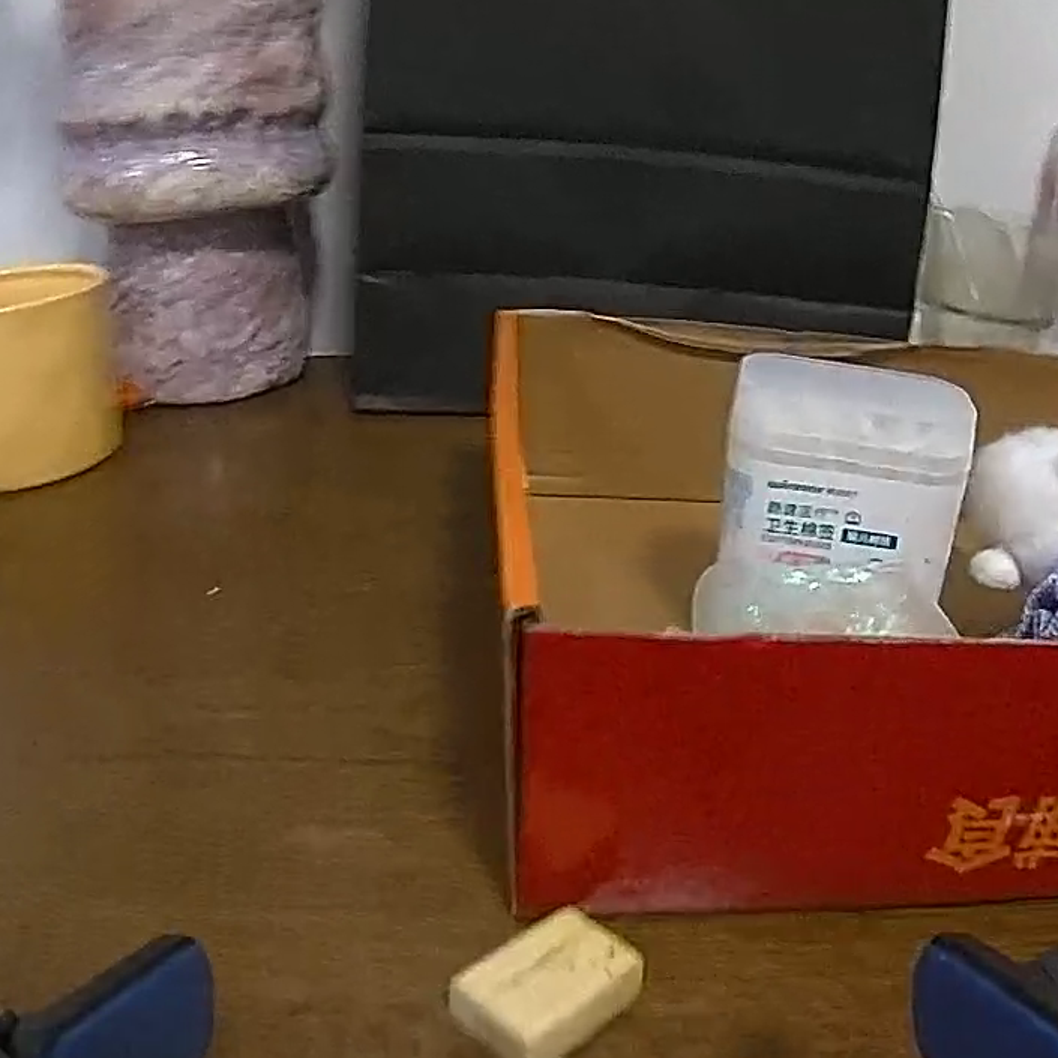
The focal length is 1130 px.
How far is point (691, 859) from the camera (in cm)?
22.3
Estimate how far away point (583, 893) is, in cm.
22.7
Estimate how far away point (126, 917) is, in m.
0.225
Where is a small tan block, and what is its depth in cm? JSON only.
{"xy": [550, 986], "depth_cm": 20.1}
